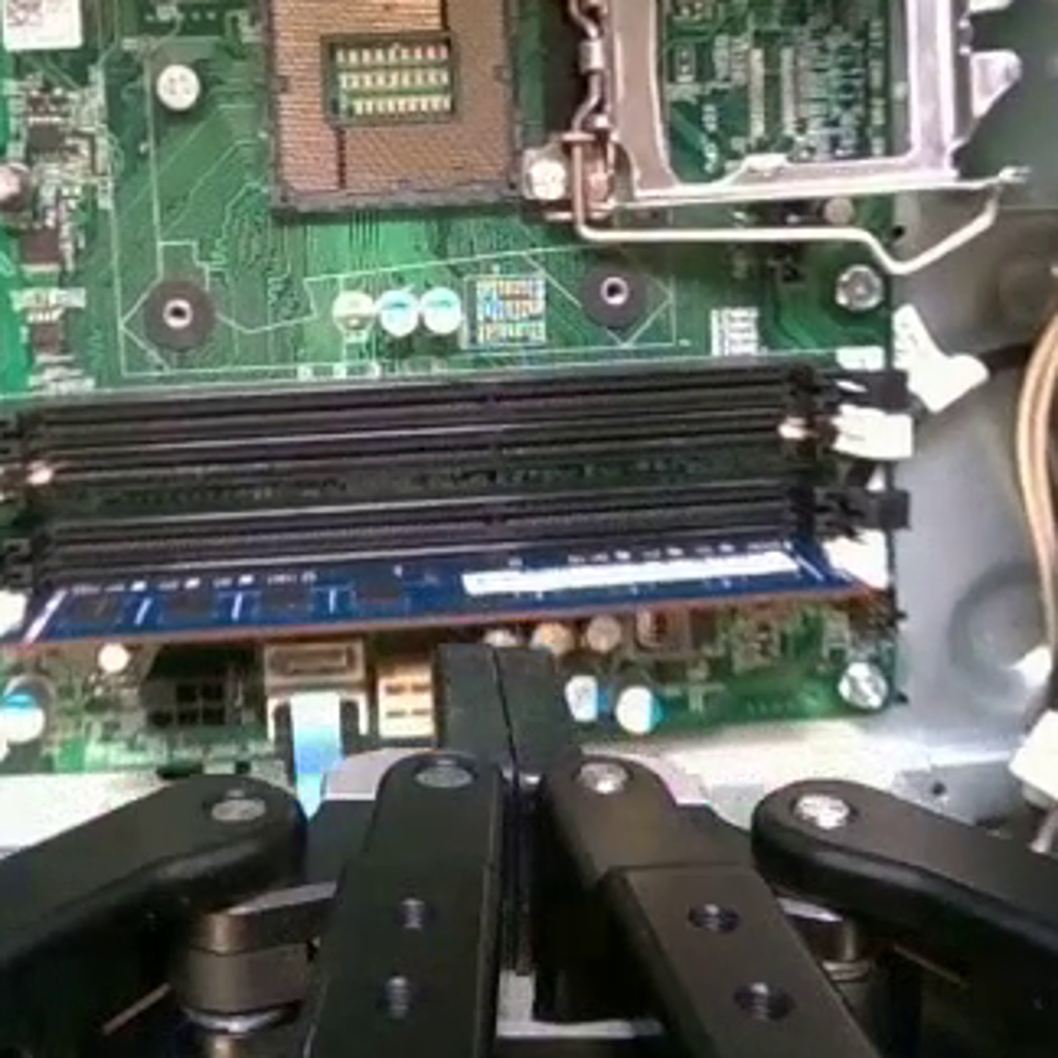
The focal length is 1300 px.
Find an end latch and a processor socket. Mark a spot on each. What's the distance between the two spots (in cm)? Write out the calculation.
End latch: pixel (863, 569), depth ≈ 21.2 cm
Processor socket: pixel (383, 73), depth ≈ 21.6 cm
Difference across the image ≈ 11.4 cm
Depth difference = 21.6 - 21.2 = 0.4 cm
Total distance = √(difference across the image² + depth difference²) = √(11.4² + 0.4²) = 11.4 cm
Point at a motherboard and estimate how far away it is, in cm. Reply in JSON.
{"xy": [174, 233], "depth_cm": 21.8}
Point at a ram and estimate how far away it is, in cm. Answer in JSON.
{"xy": [432, 586], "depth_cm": 21.0}
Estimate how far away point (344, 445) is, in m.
0.22
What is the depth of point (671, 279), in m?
0.22
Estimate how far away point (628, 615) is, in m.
0.22
